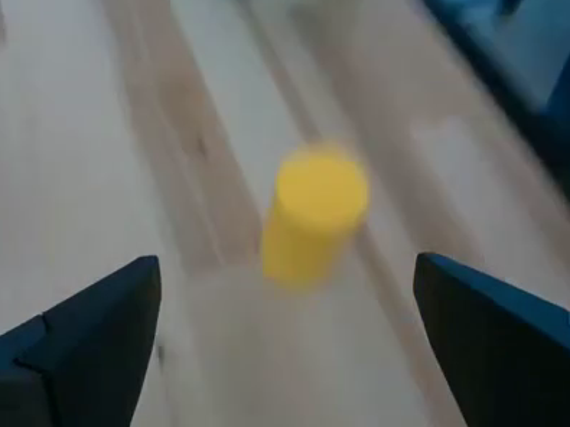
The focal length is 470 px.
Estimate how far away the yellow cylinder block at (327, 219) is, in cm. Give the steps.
Real size ≈ 2.9 cm
Edge pixels: (271, 204), (359, 228)
Size in the image = √((359 − 271)² + (228 − 204)²) = 91 px
Distance from the camera = focal length × real size ÷ size in the image = 470 × 2.9 ÷ 91 = 15.0 cm
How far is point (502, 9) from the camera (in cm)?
28.3
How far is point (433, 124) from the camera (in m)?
0.241
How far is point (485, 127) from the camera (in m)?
0.242
